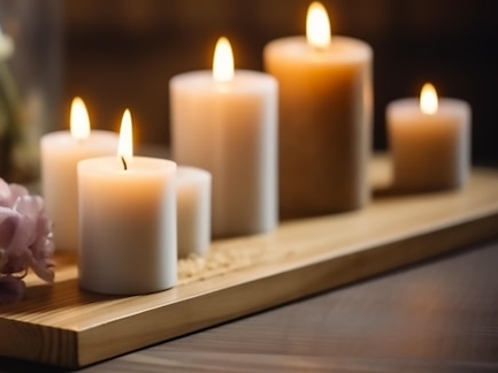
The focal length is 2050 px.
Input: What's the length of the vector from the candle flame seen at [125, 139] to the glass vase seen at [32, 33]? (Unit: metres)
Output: 0.46
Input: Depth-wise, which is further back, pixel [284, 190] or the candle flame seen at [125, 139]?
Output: pixel [284, 190]
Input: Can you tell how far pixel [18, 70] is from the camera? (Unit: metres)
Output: 1.66
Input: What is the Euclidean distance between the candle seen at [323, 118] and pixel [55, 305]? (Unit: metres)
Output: 0.32
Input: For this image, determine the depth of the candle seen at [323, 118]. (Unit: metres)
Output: 1.42
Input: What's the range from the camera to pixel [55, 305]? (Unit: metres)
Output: 1.17
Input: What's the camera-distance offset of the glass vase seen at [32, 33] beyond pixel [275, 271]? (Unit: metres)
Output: 0.41
